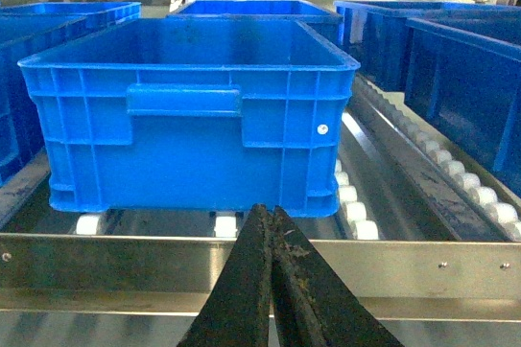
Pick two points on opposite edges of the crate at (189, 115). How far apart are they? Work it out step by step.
Actual size ≈ 29.0 cm
Opposite edges: (39, 112), (339, 119)
Size in the image = √((339 − 39)² + (119 − 112)²) = 300 px
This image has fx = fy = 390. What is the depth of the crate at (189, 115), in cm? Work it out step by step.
Distance = focal length × actual size / size in the image = 390 × 29.0 / 300 = 37.7 cm
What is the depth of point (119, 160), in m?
0.39
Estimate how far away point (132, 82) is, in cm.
35.4
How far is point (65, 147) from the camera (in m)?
0.38
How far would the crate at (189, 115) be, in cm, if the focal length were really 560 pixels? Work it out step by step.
Distance = focal length × actual size / size in the image = 560 × 29.0 / 300 = 54.1 cm
